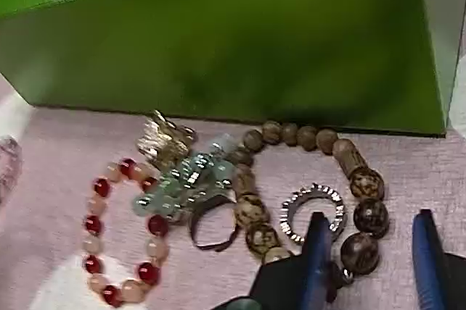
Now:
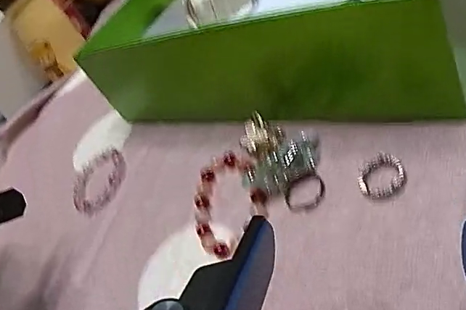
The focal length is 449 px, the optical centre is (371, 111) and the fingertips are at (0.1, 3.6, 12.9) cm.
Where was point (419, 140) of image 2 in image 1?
[373, 160]
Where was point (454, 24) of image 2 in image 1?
out of view
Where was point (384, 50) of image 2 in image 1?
[333, 22]
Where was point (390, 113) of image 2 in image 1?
[336, 116]
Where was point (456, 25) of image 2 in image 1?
out of view
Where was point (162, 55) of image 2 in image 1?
[69, 21]
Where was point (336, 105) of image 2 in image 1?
[268, 100]
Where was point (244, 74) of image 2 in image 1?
[159, 50]
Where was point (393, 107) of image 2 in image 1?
[342, 106]
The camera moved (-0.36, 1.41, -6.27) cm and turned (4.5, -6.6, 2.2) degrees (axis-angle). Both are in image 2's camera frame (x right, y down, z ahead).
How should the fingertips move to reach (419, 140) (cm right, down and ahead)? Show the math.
Match in image 1: (373, 160)
Lens distortion: small
Corrected for the turn = (373, 160) rotated by (-4.5, 6.6, -2.2) degrees = (428, 195)
Shift in y = 195 - 140 = 55 px
Pixels from centre = 195 - 111 = 84 px
Depth = (focal length · move down - pixels from centre · move ahead) / shift = (449 · 1.41 - 84 · (-6.27)) / 55 = (633.09 - (-526.68)) / 55 = 1159.77 / 55 = 21.1 cm
Right of the camera = (x - centre x) · depth / focal length = (419 - 371) · 21.1 / 449 = 2.3 cm
Down from the camera = (y - centre y) · depth / focal length = (140 - 111) · 21.1 / 449 = 1.4 cm
Offset = (right, down, depth) - fingertips = (2.3, 1.4, 21.1) - (0.1, 3.6, 12.9) = (2.2, -2.2, 8.2) cm
Between the fingers? no
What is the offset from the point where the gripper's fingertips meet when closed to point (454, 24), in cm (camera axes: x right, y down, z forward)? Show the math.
Match in image 1: out of view, so can't triangulate
Estimated depth ≈ 18.6 cm
Right of the camera = (x - centre x) · depth / focal length = (454 - 371) · 18.6 / 449 = 3.4 cm
Down from the camera = (y - centre y) · depth / focal length = (24 - 111) · 18.6 / 449 = -3.6 cm
Offset = (right, down, depth) - fingertips = (3.4, -3.6, 18.6) - (0.1, 3.6, 12.9) = (3.3, -7.2, 5.7) cm
Between the fingers? no
